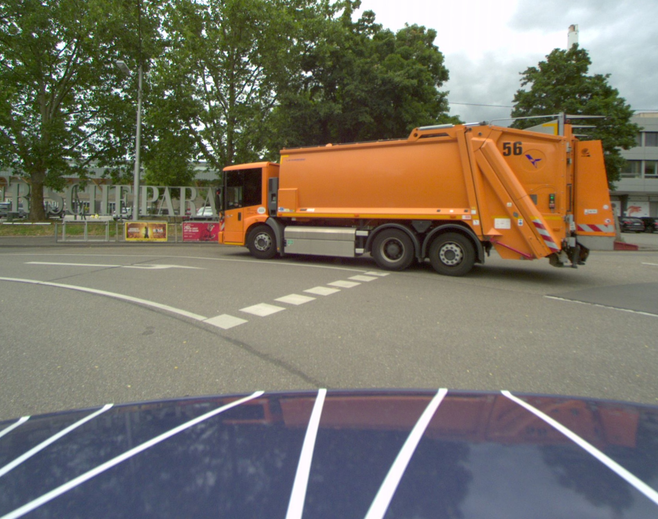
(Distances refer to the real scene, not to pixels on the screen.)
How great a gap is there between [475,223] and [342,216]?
10.8ft

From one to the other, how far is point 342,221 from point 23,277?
294 inches

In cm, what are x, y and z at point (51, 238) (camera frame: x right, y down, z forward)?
(-1401, -111, 1771)

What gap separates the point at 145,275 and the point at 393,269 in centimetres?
618

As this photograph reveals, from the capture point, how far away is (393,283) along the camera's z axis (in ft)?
26.1

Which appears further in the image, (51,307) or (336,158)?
(336,158)

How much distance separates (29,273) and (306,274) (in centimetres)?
658

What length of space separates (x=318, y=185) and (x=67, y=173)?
2240 cm

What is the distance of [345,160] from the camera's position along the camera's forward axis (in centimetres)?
889

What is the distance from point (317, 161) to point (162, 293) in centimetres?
496

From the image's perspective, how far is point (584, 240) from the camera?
6.80m

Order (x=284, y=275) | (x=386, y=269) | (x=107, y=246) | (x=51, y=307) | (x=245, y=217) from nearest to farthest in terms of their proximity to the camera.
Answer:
(x=51, y=307) → (x=284, y=275) → (x=386, y=269) → (x=245, y=217) → (x=107, y=246)

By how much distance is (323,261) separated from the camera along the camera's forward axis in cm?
1090

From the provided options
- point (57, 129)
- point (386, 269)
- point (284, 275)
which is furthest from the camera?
point (57, 129)

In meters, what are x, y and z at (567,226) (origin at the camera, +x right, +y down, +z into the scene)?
(4.49, -0.66, 6.80)

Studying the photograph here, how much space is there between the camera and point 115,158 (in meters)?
23.9

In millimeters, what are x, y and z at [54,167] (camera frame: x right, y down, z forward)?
(-18970, -6352, 23584)

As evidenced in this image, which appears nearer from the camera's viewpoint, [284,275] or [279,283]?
[279,283]

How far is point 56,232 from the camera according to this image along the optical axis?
60.5 ft

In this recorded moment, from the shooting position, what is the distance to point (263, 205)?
10131 mm

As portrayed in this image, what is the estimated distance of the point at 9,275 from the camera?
8.20 meters

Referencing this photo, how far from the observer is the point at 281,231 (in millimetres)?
10128

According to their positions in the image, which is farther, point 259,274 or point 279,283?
point 259,274
